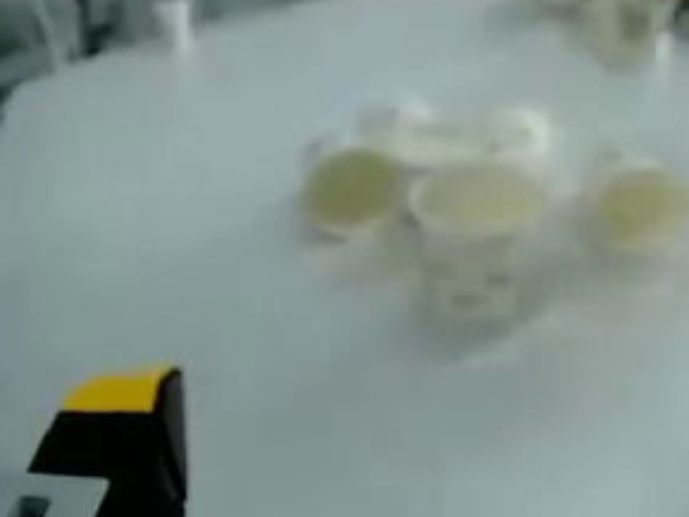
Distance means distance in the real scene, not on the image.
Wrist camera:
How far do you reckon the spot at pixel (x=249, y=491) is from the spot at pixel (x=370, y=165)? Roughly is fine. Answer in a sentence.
Measured in 3D, the distance from the spot at pixel (x=249, y=491) to the spot at pixel (x=370, y=165) is 24 cm.
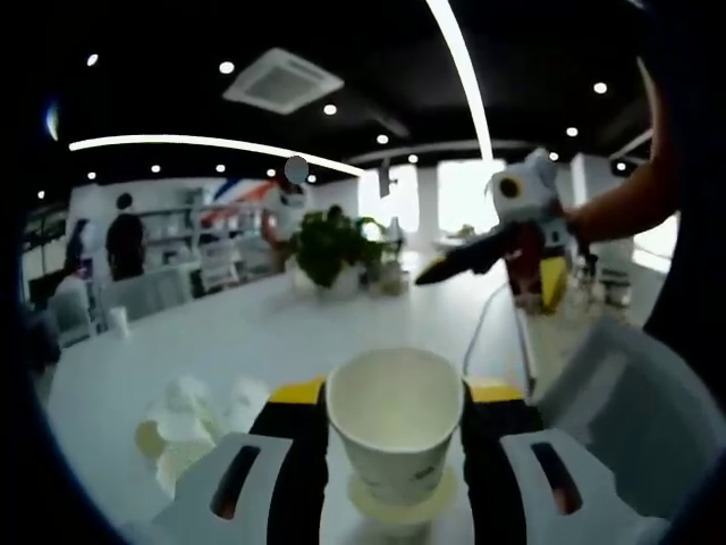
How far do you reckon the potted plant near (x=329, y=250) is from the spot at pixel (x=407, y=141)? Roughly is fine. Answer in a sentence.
Measured in 3D, the distance from the potted plant near (x=329, y=250) to the spot at pixel (x=407, y=141) is 458 cm.
